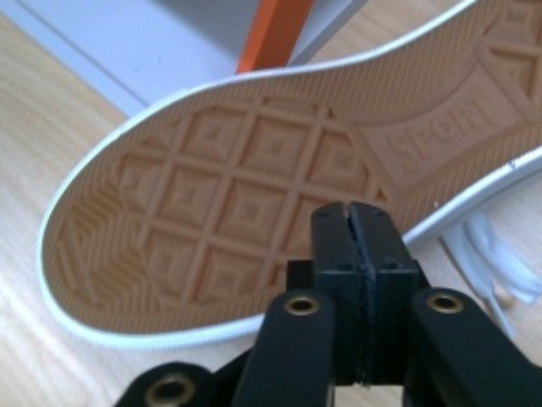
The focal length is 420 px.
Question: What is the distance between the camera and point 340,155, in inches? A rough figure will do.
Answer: 5 inches

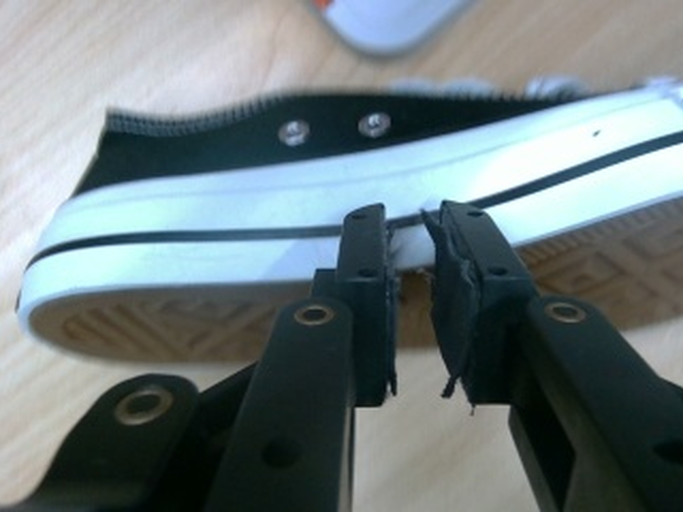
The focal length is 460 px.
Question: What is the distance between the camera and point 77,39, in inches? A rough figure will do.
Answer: 7 inches

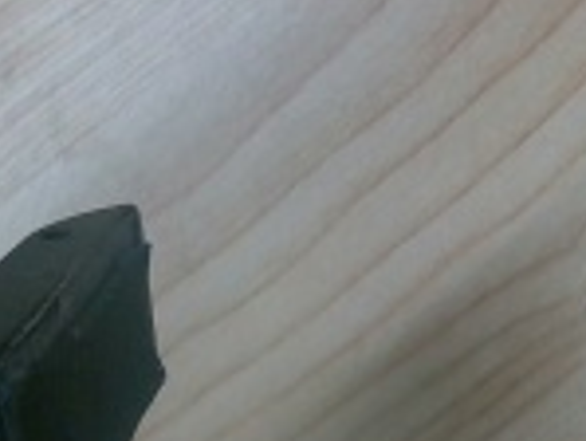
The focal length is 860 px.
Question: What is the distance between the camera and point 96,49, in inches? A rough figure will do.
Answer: 6 inches

